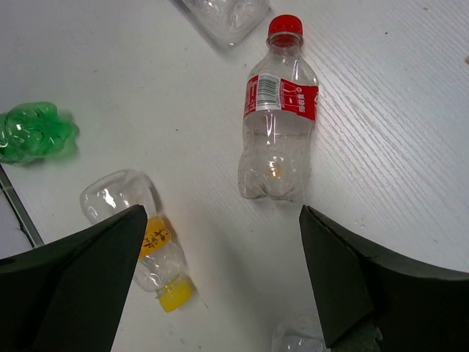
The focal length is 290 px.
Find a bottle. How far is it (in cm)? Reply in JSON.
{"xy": [282, 89], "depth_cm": 22.6}
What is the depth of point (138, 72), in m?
0.325
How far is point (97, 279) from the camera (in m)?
0.099
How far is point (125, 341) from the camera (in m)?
0.340
